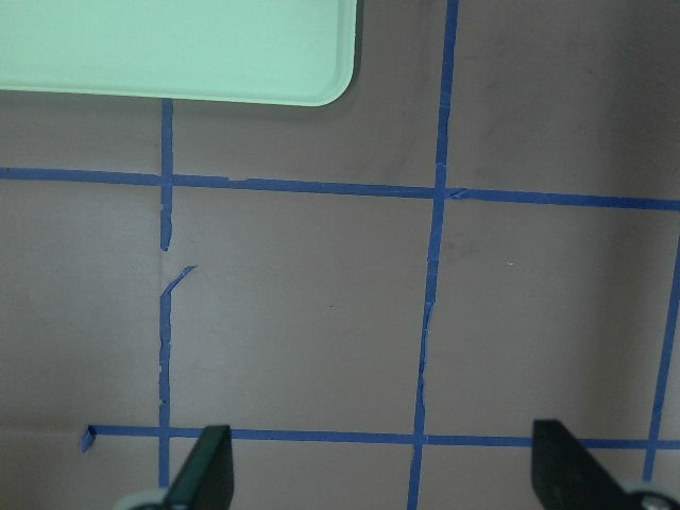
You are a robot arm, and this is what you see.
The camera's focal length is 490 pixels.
Does the point at (628, 304) fall at a range of less than 0.9 m from the camera?
Yes.
Which is nearer to the camera, would you say: the point at (378, 454) or the point at (53, 45)? Reply in plain English.
The point at (53, 45) is nearer.
Camera distance of the point at (43, 437)? (Unit: metres) No need to be exact. Reply in plain English.
About 0.46 m from the camera.
